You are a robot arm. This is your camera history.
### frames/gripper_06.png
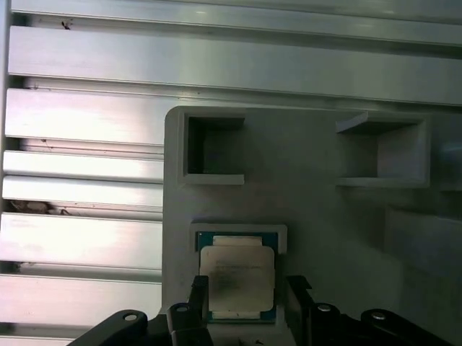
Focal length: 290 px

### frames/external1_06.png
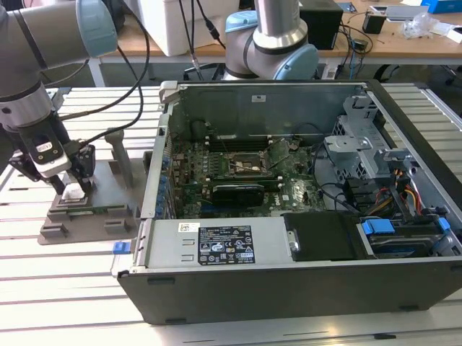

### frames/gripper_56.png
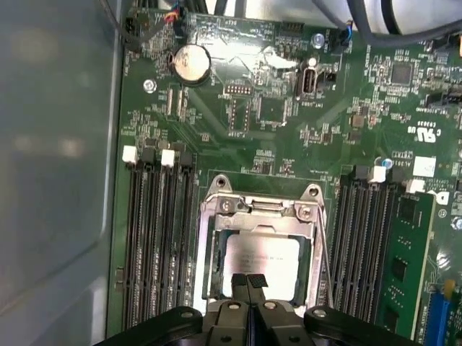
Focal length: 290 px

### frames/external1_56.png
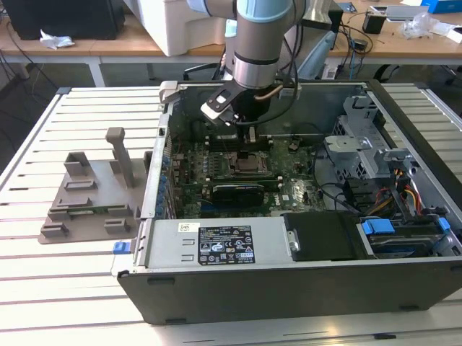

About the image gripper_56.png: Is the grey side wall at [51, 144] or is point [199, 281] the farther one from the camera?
Point [199, 281].
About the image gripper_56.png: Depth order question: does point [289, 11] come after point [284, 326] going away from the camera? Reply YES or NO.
YES.
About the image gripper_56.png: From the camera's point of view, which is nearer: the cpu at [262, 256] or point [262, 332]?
Point [262, 332].
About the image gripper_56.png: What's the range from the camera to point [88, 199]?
Roughly 0.147 m.
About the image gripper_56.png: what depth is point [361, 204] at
Roughly 0.173 m.
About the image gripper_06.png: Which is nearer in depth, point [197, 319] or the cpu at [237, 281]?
Point [197, 319].
